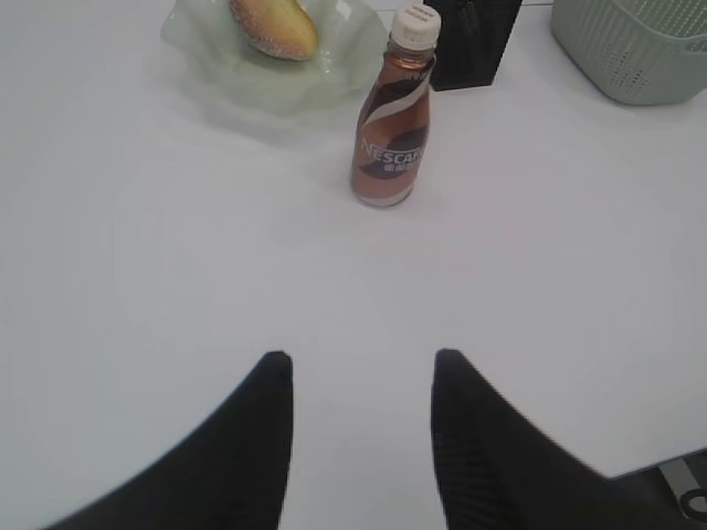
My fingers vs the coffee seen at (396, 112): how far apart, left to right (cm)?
right by 2.7 centimetres
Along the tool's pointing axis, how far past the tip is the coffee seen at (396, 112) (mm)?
312 millimetres
